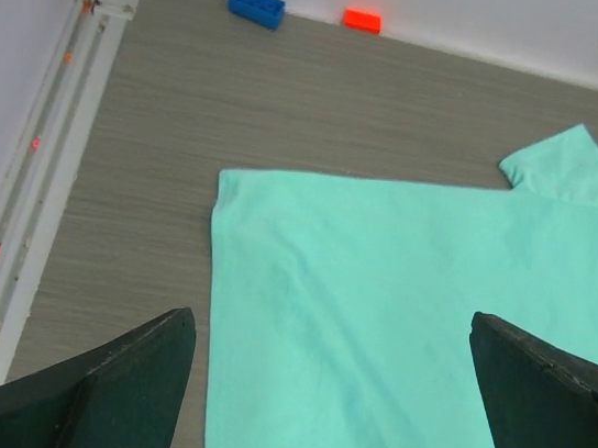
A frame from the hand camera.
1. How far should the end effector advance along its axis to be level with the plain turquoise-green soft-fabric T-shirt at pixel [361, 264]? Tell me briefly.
About 244 mm along the axis.
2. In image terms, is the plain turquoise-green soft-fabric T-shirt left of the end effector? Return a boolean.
false
